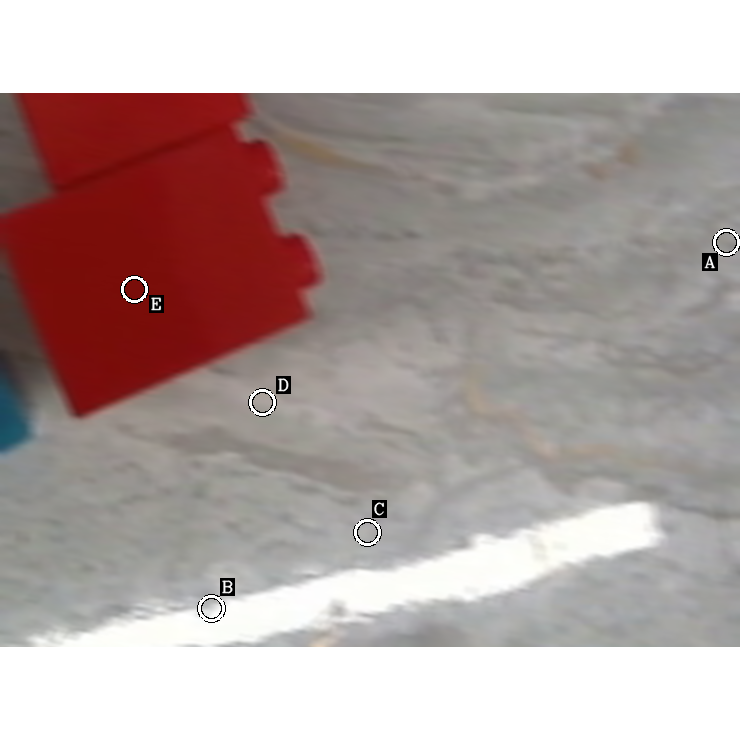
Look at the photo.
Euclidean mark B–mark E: 2.8 inches
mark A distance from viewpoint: 8.1 inches
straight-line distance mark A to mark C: 3.7 inches
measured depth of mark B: 7.3 inches
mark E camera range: 5.6 inches
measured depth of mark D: 7.1 inches
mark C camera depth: 7.5 inches
